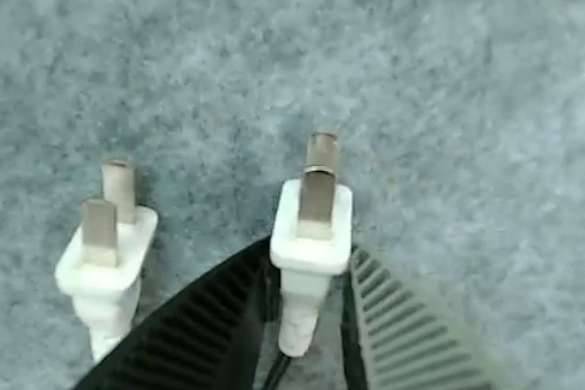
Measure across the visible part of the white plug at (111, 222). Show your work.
True size ≈ 3.9 cm
Endpoints: (87, 326), (126, 162)
Apparent size = √((126 - 87)² + (326 - 162)²) = 169 px
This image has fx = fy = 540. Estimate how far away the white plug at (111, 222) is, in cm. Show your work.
Depth = focal length · true size / apparent size = 540 · 3.9 / 169 = 12.5 cm
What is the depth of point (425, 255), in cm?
14.6
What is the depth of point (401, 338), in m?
0.094
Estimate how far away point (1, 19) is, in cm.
12.8
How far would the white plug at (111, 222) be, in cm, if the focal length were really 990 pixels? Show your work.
Depth = focal length · true size / apparent size = 990 · 3.9 / 169 = 22.8 cm
